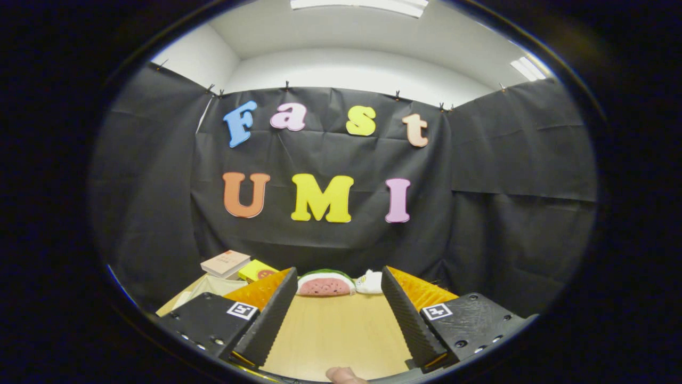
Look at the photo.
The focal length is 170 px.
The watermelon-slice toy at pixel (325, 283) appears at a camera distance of 26.3 inches.
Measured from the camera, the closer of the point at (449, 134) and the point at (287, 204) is the point at (287, 204).
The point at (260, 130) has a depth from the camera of 37.5 inches.
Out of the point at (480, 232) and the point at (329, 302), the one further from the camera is the point at (480, 232).
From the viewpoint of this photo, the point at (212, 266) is 21.8 inches away.
